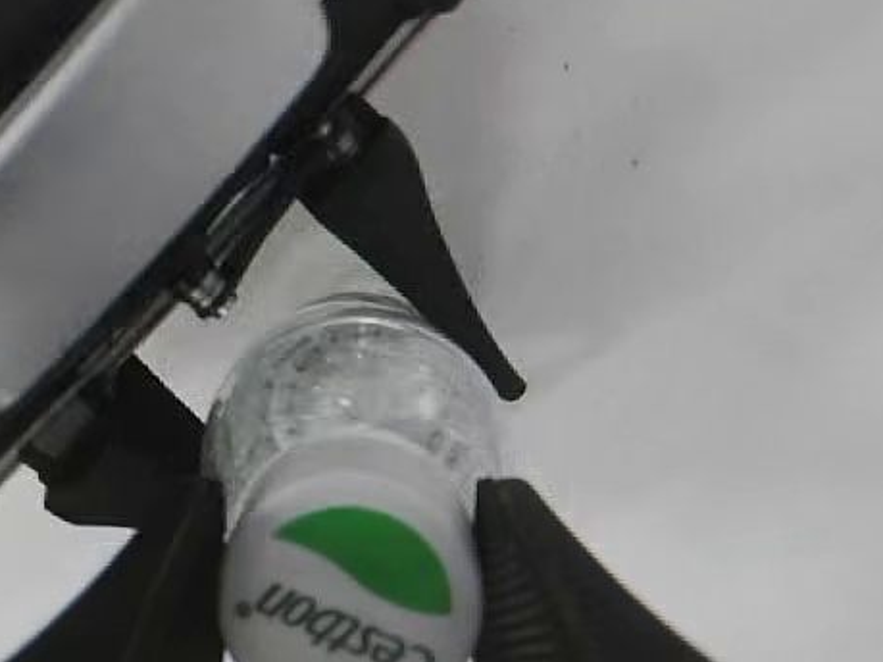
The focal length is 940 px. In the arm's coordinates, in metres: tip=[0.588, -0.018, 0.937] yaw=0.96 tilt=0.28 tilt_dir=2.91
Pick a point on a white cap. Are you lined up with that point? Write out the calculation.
White cap: at (343, 591)
Where the gripper would land: (353, 551)
Gap right in the picture: about 0.000 m
Gap up in the picture: about -0.001 m
Picture right, in the arm's axes = (cos(yaw), sin(yaw)) = (cos(0.96), sin(0.96)) = (0.574, 0.819)
Picture up, in the arm's axes = (-sin(yaw), cos(yaw)) = (-0.819, 0.574)
Move = gap right * picture right + gap up * picture up = 0.000 * (0.574, 0.819) + (-0.001) * (-0.819, 0.574) = (0.001, -0.001) m
Target = tip + move = (0.588, -0.018) + (0.001, -0.001) = (0.589, -0.019) m
Distance to move = sqrt(0.001^2 + (-0.001)^2) = 0.001 m
Lined up (within 0.02 m)? 0.001 < 0.02, so yes
